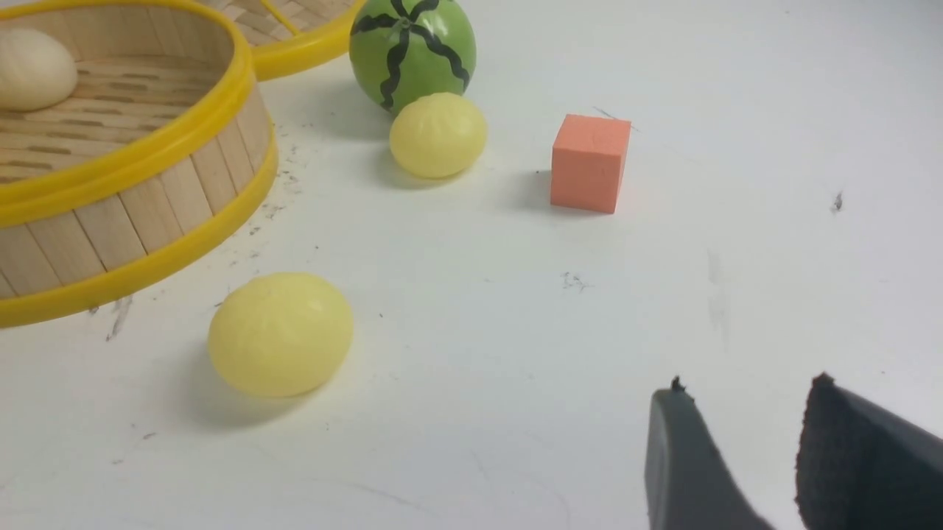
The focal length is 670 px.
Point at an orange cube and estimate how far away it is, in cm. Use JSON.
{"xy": [591, 146], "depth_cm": 32.3}
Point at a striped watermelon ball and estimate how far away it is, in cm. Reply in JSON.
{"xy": [410, 34], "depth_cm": 36.3}
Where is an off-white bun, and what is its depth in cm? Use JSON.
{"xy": [37, 63], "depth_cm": 37.6}
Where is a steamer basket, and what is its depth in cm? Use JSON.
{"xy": [138, 164], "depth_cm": 28.7}
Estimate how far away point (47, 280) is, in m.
0.297
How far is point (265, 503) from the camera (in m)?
0.236
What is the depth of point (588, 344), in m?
0.281
